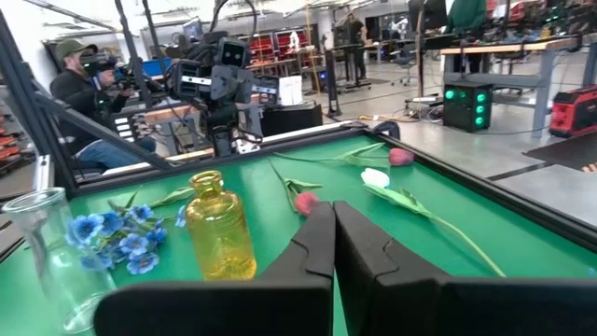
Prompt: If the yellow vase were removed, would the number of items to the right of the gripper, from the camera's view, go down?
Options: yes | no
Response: no

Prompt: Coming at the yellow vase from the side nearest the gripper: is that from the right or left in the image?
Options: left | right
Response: right

